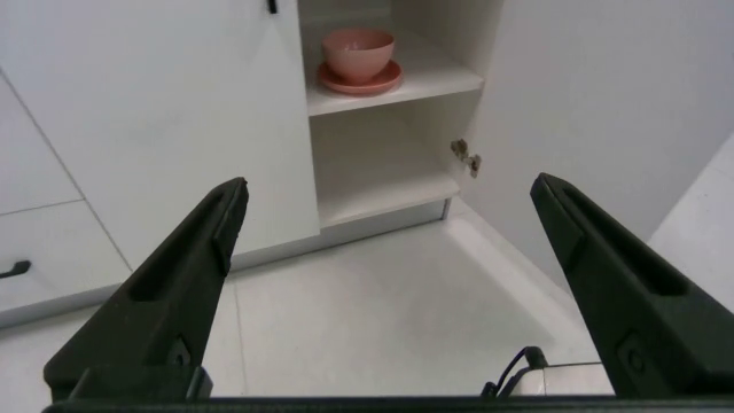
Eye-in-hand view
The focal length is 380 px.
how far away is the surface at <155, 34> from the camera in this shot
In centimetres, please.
~50.9 centimetres
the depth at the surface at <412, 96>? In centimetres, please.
~71.7 centimetres
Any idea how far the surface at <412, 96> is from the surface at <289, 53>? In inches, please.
~9.8 inches
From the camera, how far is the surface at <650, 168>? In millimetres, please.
~526 millimetres
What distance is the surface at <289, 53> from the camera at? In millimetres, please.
~585 millimetres
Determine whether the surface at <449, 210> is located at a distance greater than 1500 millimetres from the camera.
no
